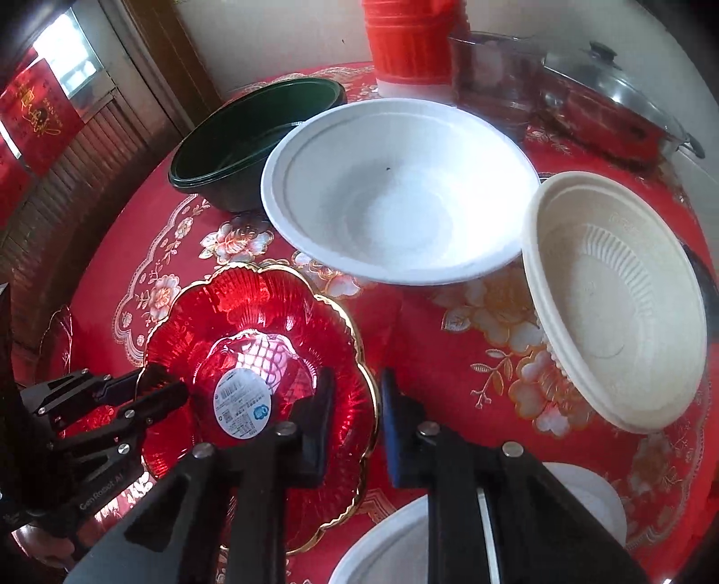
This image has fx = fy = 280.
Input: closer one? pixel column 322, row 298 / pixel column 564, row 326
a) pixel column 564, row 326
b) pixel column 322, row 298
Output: a
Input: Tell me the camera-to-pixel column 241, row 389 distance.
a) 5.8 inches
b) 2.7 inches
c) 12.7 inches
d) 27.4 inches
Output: a
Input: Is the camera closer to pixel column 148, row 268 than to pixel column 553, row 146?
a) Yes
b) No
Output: b
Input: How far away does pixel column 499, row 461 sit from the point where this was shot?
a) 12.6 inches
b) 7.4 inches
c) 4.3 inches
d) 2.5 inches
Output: d
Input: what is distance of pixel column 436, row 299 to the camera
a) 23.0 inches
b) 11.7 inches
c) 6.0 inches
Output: c
